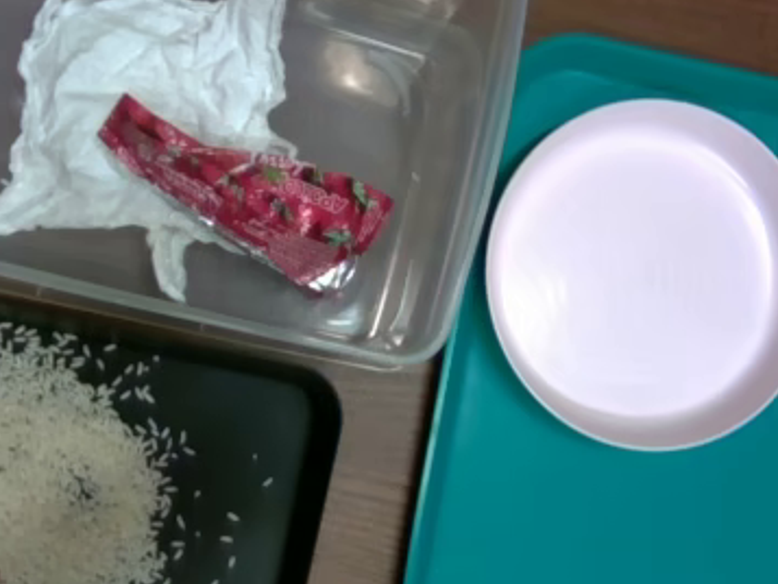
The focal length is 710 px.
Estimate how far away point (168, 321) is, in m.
0.367
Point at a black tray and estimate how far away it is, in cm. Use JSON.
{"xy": [256, 406], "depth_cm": 37.5}
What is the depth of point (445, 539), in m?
0.385
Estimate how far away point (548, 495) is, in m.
0.390
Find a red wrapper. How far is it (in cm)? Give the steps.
Pixel: (306, 216)
Opposite edges: (107, 122), (364, 250)
Apparent size = sqrt((364 - 107)^2 + (250 - 122)^2) = 287 px
Actual size: about 13.2 cm
Depth = focal length * actual size / apparent size = 710 * 13.2 / 287 = 32.7 cm
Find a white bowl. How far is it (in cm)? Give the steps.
Pixel: (654, 256)
Opposite edges: (653, 101), (653, 449)
Apparent size = 449 - 101 = 348 px
Actual size: about 18.6 cm
Depth = focal length * actual size / apparent size = 710 * 18.6 / 348 = 37.9 cm
